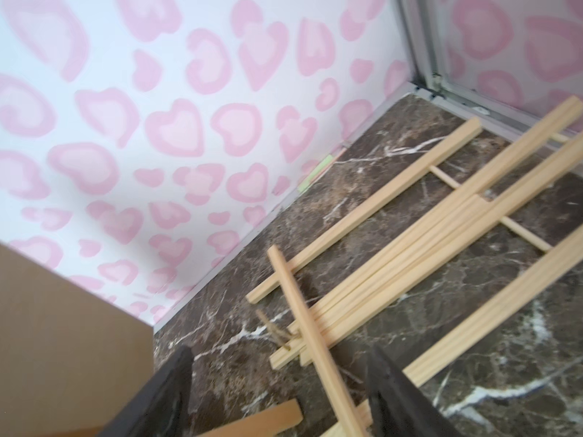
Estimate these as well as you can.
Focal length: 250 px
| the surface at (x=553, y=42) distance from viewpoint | 24 centimetres |
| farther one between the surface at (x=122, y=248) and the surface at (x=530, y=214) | The surface at (x=122, y=248) |
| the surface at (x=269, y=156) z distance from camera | 38 centimetres |
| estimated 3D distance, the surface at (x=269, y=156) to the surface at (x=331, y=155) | 10 centimetres |
